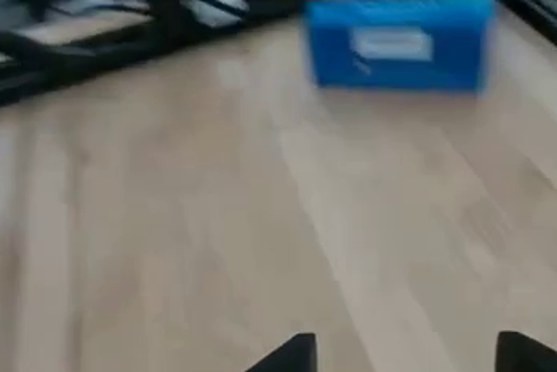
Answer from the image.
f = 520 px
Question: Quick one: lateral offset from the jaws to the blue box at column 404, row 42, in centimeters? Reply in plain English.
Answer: For the fingers to line up with the blue box at column 404, row 42, the hand should shift 3.7 centimeters right.

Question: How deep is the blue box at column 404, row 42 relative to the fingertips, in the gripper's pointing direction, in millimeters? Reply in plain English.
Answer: The remaining forward travel before the fingers are even with the blue box at column 404, row 42 is 402 millimeters.

